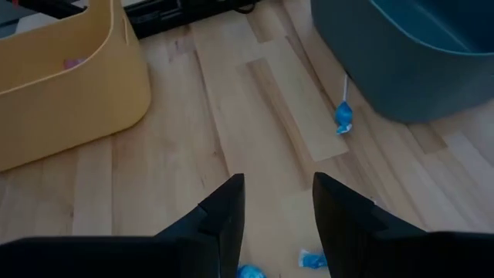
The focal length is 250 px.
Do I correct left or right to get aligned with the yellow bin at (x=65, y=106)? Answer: Left, that's it.
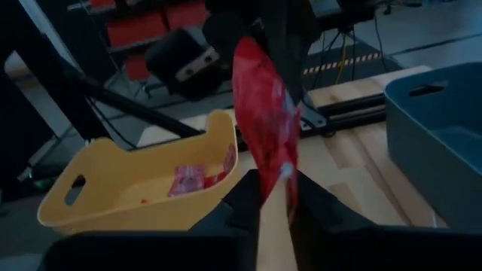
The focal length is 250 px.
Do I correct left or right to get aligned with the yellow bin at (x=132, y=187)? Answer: Left, that's it.
